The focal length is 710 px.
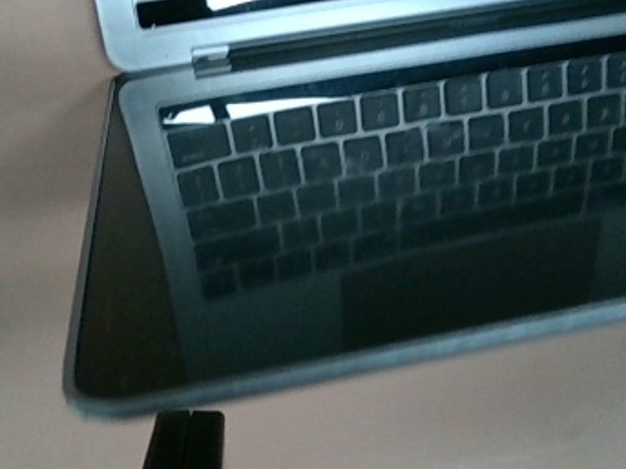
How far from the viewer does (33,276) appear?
31.3 cm

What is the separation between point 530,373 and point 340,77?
228mm

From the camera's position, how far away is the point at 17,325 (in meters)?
0.323

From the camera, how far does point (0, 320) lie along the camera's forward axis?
32.0 centimetres

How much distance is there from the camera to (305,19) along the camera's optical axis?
11.17 inches

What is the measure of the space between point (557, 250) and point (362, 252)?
44 millimetres

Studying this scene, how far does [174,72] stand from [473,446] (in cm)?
28.1

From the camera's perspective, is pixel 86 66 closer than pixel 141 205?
No

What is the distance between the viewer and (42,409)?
348mm

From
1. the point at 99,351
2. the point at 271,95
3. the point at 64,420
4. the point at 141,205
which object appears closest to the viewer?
the point at 99,351

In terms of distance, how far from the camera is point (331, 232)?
17.8cm

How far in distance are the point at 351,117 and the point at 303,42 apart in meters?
0.070

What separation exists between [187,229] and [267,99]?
3.38 inches

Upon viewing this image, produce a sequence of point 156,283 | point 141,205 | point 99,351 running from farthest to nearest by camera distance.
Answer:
1. point 141,205
2. point 156,283
3. point 99,351

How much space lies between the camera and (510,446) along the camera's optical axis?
436 millimetres

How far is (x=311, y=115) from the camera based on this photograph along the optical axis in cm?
23.8

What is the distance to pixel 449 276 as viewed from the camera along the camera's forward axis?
0.526 ft

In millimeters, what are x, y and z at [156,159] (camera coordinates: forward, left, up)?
(215, 49, 23)

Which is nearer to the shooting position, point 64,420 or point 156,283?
point 156,283

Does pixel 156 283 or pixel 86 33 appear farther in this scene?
pixel 86 33

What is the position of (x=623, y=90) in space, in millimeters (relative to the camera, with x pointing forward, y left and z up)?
(244, -102, 48)

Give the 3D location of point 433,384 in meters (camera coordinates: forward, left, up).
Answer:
(0.400, -0.064, -0.080)
